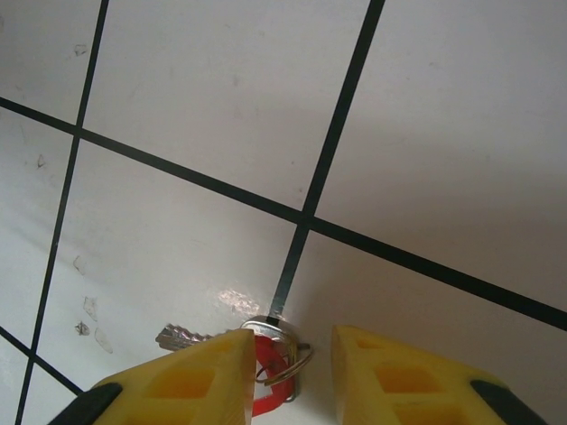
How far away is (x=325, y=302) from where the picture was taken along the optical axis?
0.100 meters

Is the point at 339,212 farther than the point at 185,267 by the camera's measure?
No

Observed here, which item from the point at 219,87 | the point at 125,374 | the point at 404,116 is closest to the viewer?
the point at 125,374

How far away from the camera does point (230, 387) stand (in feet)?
0.208

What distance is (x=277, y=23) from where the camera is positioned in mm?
103

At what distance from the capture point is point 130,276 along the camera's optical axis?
129mm

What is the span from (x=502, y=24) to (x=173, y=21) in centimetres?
9.6

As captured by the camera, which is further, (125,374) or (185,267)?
(185,267)

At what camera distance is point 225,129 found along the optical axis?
0.111 metres

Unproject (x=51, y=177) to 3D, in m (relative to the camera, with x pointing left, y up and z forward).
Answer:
(0.095, 0.014, 0.145)

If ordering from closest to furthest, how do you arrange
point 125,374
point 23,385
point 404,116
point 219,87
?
point 125,374 → point 404,116 → point 219,87 → point 23,385

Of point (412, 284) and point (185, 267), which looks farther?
point (185, 267)

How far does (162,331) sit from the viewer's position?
0.408ft

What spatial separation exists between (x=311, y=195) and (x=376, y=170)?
0.019 meters

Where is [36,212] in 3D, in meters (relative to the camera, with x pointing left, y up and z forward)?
(0.105, 0.000, 0.150)

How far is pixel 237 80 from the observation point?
109mm

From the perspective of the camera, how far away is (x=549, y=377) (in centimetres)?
7.9

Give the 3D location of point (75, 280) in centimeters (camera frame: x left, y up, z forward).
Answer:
(8.3, -2.7, 14.2)

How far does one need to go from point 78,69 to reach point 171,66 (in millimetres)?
46

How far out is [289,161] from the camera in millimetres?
103

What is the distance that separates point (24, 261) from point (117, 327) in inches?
2.33

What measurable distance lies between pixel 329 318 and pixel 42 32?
15.8 centimetres

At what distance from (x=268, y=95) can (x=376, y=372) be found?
7.8 centimetres
